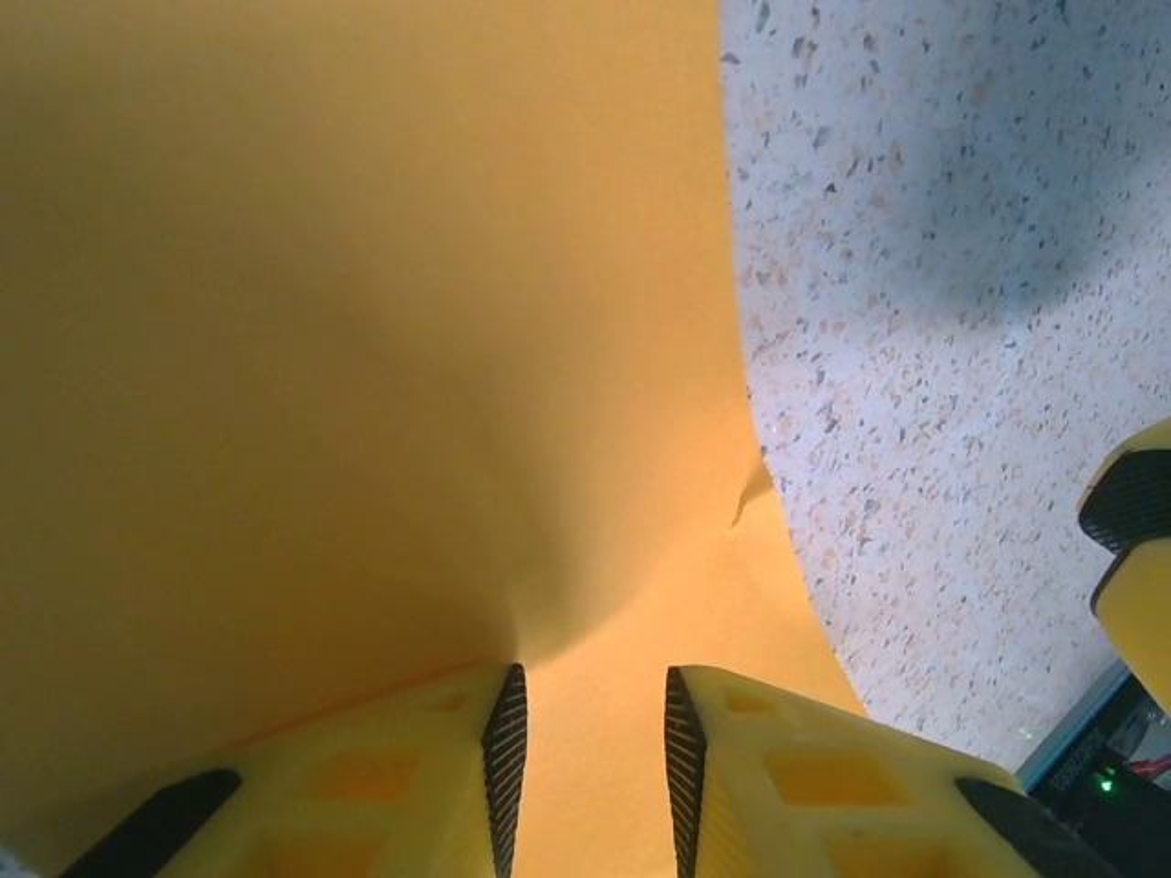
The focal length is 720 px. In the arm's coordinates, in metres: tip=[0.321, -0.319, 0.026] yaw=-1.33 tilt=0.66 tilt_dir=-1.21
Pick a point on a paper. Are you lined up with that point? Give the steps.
Paper: pixel (376, 406)
Spot straight below the gripper: (545, 653)
Gap right in the picture ≈ -0.020 m
Gap up in the picture ≈ 0.042 m
Picture right, in the arm's axes = (cos(yaw), sin(yaw)) = (cos(-1.33), sin(-1.33)) = (0.238, -0.971)
Picture up, in the arm's axes = (-sin(yaw), cos(yaw)) = (0.971, 0.238)
Move = gap right · picture right + gap up · picture up = -0.020 · (0.238, -0.971) + 0.042 · (0.971, 0.238) = (0.036, 0.029) m
New position = tip + move = (0.321, -0.319) + (0.036, 0.029) = (0.357, -0.290) m
Length of the move = √(0.036² + 0.029²) = 0.046 m
Lined up (within 0.02 m)? 0.046 ≥ 0.02, so no
